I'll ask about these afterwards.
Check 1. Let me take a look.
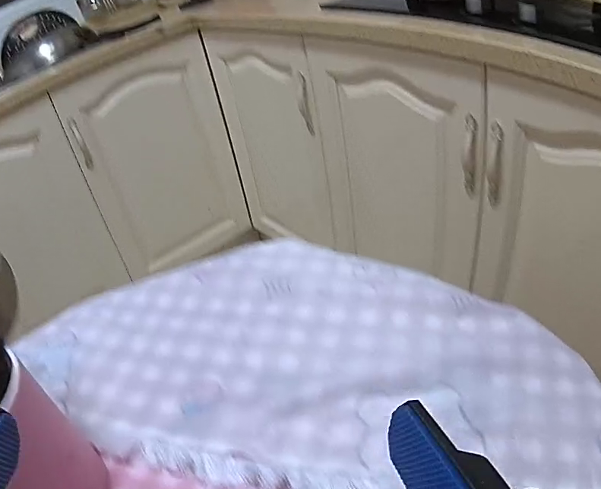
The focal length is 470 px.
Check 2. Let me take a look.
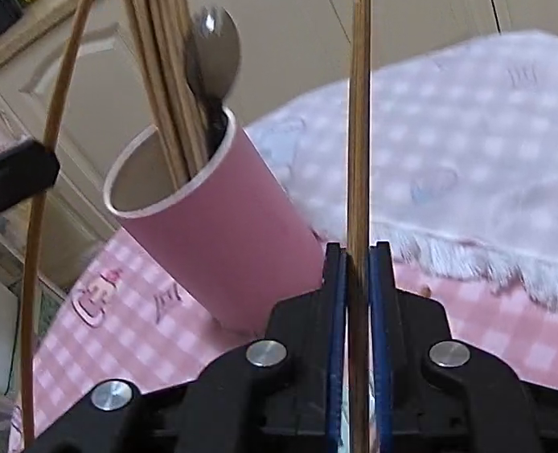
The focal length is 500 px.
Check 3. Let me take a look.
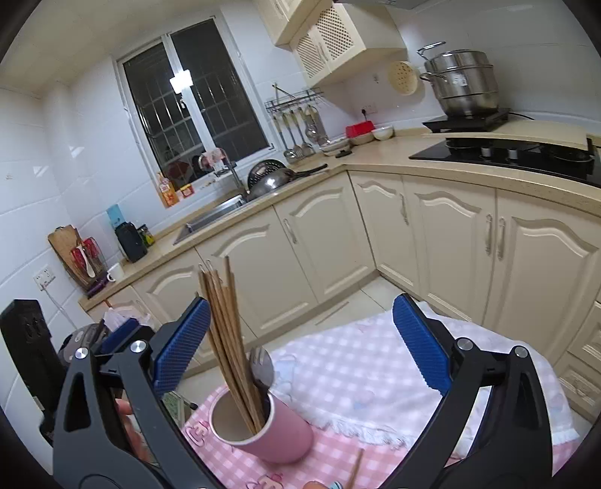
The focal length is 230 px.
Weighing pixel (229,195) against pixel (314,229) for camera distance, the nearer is pixel (314,229).
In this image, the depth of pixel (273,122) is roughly 60.4 inches.
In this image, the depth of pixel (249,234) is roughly 43.1 inches.
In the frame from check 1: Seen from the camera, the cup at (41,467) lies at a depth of 7.6 inches.
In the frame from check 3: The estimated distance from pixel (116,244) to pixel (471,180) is 75.2 inches.
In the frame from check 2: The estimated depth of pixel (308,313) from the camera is 3.8 inches.
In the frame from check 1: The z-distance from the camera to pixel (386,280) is 14.2 inches.
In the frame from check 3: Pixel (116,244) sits 47.9 inches from the camera.
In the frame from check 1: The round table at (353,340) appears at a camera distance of 12.7 inches.
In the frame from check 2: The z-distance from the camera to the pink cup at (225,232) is 9.3 inches.
